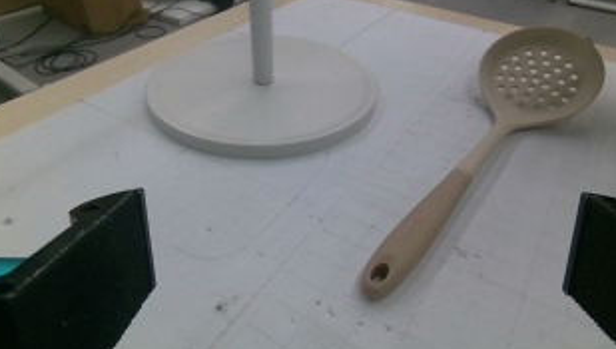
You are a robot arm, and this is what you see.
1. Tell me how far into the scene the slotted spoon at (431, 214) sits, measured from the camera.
26.8 cm
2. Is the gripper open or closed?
The gripper is open, with its two dark fingers wide apart.
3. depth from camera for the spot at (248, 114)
35.7 cm
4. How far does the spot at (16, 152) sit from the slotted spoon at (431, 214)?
30.5 cm
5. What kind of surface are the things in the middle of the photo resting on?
They are resting on a white tabletop with some faint lines and marks on it.
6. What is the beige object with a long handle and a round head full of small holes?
It is a slotted spoon, or skimmer.
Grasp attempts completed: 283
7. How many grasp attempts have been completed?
283 grasp attempts have been completed.
